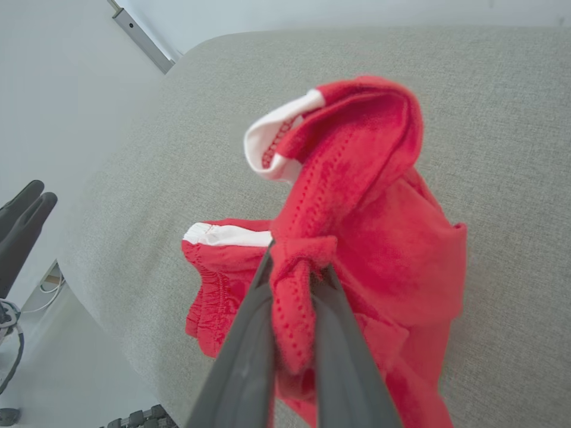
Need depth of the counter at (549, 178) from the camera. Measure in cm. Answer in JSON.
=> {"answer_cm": 17.2}
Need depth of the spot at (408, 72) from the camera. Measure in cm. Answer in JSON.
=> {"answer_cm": 26.3}
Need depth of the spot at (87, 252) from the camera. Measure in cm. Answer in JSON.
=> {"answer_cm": 39.5}
